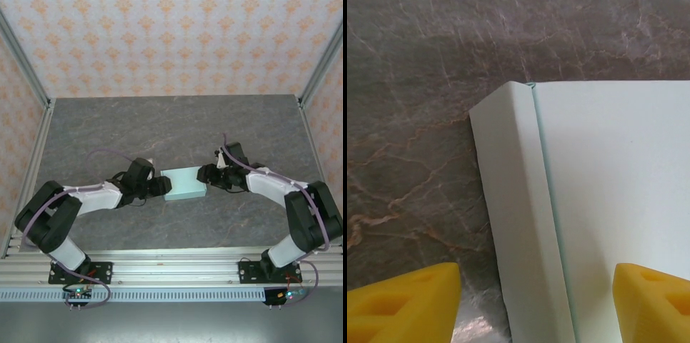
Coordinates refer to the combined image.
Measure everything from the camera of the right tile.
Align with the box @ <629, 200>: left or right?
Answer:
Right
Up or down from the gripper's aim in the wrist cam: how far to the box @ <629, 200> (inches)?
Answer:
0.6 inches up
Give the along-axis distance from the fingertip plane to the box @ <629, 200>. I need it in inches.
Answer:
About 0.9 inches
